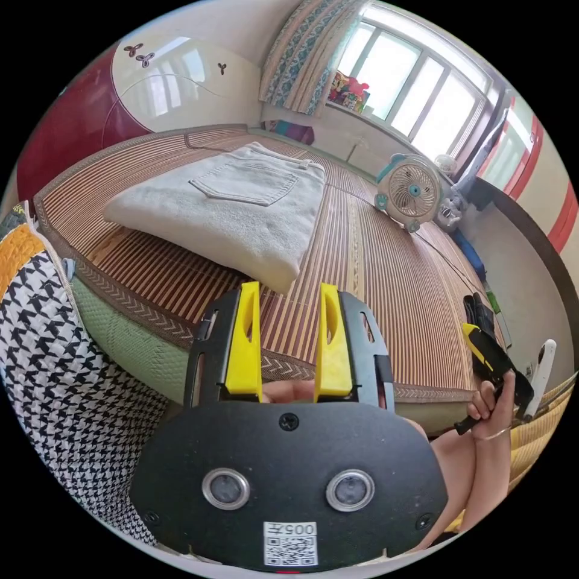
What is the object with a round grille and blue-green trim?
An electric fan
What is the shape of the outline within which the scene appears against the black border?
The scene appears within a circular outline.
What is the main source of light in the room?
Daylight from the window
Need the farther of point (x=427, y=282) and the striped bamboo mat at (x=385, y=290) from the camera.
point (x=427, y=282)
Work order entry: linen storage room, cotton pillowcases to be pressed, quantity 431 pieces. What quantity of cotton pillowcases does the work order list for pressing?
431 pieces
